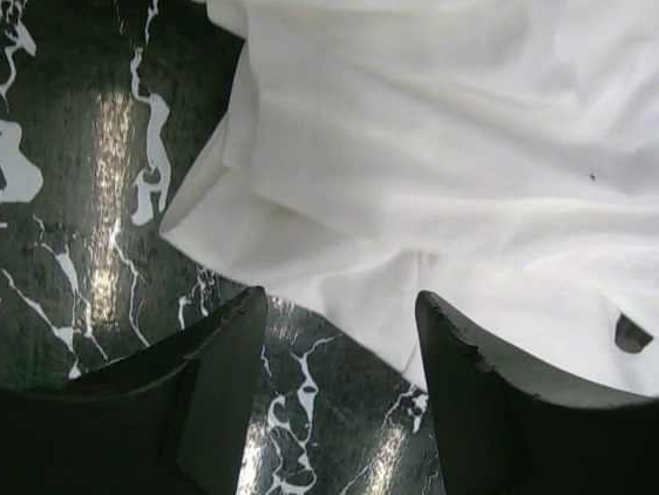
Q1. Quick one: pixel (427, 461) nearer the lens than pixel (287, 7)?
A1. No

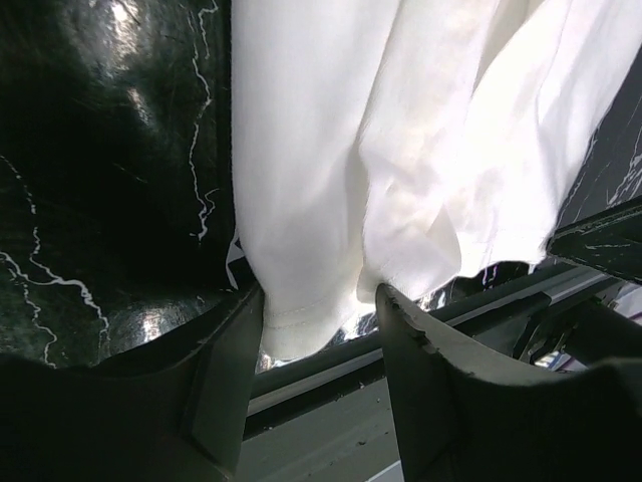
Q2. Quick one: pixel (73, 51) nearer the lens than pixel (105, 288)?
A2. Yes

